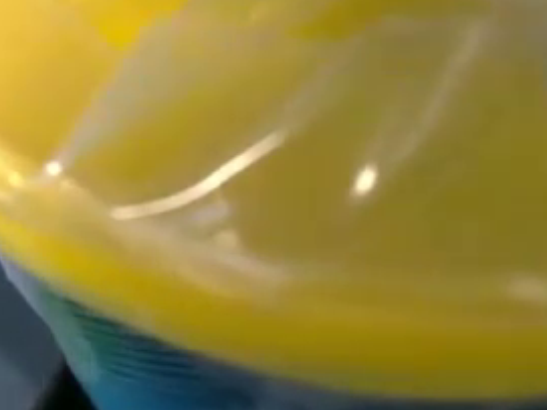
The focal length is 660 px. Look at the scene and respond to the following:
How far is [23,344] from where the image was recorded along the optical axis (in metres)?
0.24

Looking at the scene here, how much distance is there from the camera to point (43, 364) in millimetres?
236

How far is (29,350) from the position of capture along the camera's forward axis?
9.43 inches

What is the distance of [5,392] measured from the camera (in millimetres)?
228
